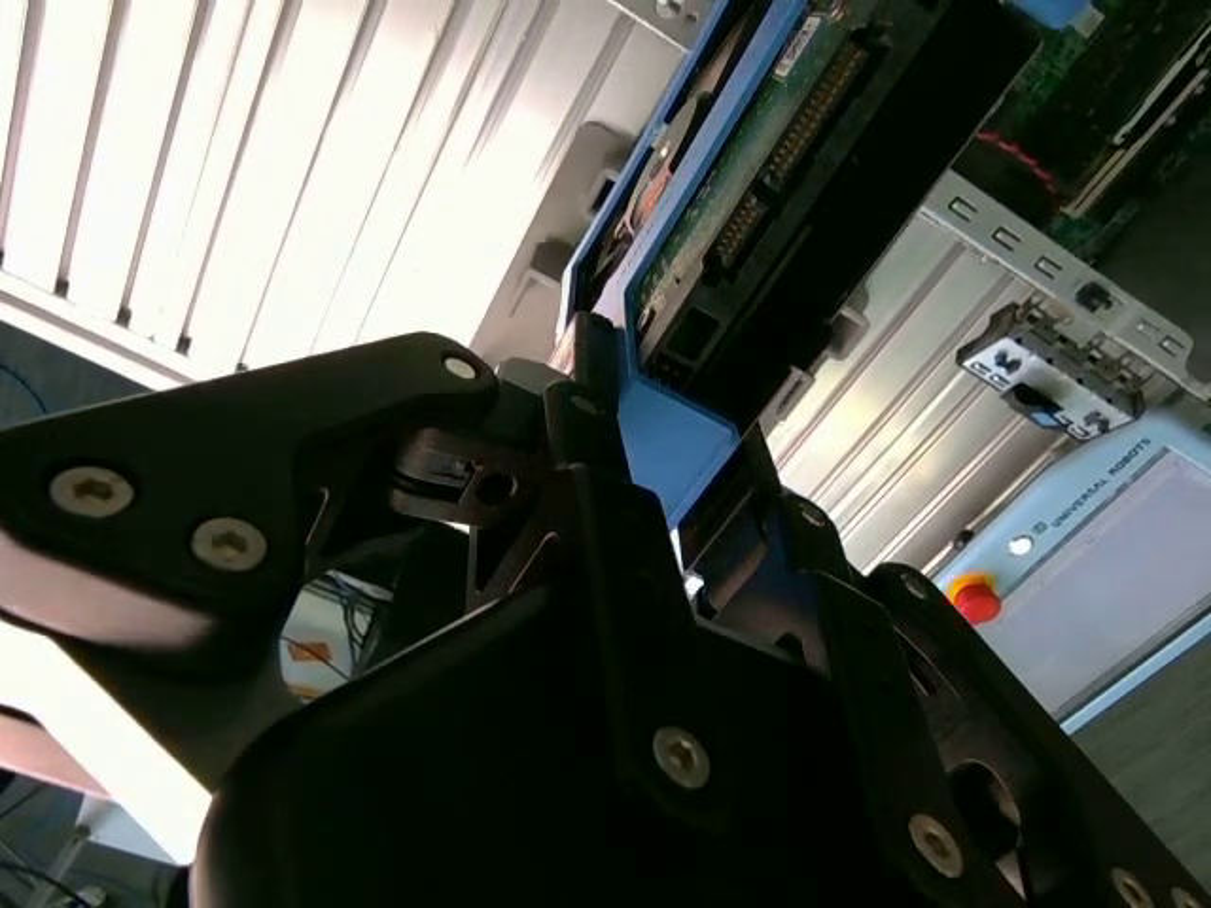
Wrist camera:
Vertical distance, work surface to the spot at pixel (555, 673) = 0.406 m
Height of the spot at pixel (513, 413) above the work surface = 0.359 m
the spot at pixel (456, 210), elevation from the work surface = 0.000 m
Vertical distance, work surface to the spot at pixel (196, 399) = 0.386 m
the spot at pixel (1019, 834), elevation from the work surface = 0.404 m
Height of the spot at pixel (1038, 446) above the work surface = 0.000 m
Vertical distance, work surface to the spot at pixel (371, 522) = 0.377 m
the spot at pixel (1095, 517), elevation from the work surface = 0.035 m
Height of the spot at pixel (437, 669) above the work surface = 0.410 m
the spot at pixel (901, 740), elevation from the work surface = 0.406 m
